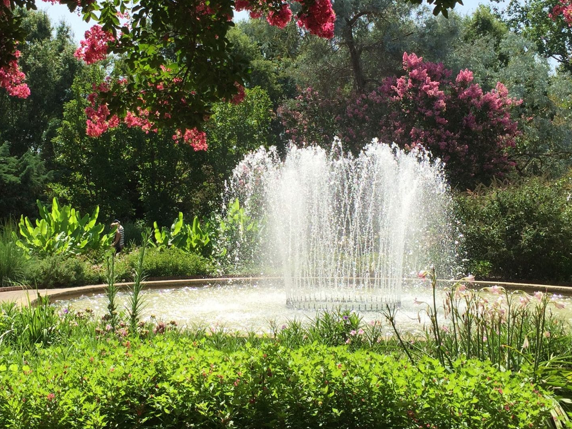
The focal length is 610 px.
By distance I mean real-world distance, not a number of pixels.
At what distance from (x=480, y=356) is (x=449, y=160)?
43.4 feet

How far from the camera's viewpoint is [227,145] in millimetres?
16303

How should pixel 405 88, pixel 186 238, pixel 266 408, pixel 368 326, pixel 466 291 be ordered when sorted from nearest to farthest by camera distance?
1. pixel 266 408
2. pixel 466 291
3. pixel 368 326
4. pixel 186 238
5. pixel 405 88

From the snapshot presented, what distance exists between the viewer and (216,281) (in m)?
9.10

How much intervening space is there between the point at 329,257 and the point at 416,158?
473 centimetres

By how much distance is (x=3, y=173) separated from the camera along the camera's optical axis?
17.4 metres

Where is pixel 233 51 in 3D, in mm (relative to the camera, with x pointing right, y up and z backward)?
(-409, 1281, -4743)

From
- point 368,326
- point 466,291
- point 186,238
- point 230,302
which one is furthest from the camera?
point 186,238

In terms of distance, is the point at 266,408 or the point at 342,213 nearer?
the point at 266,408

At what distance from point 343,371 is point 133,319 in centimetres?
163

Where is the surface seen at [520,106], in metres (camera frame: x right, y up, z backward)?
(7.48, 3.46, -20.02)

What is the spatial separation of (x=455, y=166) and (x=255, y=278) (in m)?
8.64

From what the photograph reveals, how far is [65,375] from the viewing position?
9.14ft

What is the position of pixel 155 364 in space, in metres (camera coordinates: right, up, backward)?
(-0.61, -0.70, -2.85)

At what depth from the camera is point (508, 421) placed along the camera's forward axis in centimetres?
263

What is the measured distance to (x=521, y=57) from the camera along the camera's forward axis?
21.3 metres

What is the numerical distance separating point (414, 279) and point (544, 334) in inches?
215

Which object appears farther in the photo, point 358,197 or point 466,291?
point 358,197

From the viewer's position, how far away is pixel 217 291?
8345mm

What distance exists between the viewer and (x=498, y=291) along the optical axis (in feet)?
13.1

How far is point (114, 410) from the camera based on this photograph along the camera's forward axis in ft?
8.74

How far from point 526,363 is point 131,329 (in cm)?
236

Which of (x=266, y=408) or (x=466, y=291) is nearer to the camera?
(x=266, y=408)
